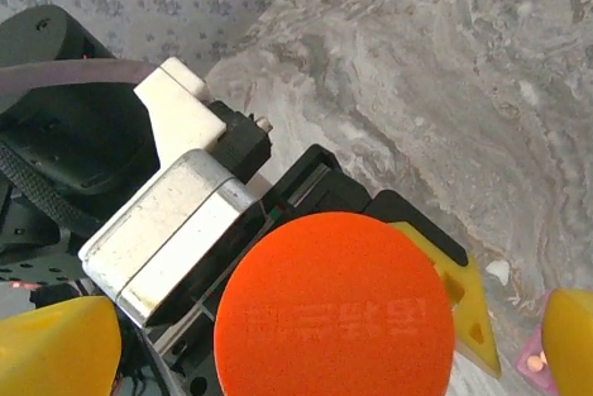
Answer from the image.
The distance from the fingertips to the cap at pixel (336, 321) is 0.7 centimetres.
